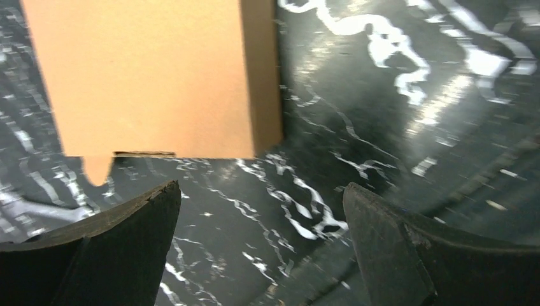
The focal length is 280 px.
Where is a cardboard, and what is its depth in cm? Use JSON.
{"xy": [158, 67], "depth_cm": 18.0}
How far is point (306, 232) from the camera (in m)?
0.246
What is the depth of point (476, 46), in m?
0.170
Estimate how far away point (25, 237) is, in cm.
41.5
